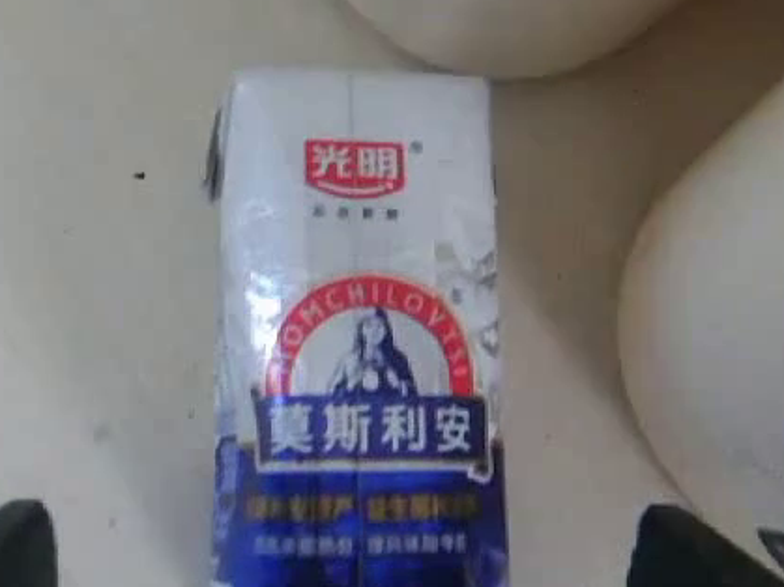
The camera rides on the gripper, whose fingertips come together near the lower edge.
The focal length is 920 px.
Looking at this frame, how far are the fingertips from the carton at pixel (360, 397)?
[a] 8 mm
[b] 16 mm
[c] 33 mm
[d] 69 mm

[c]

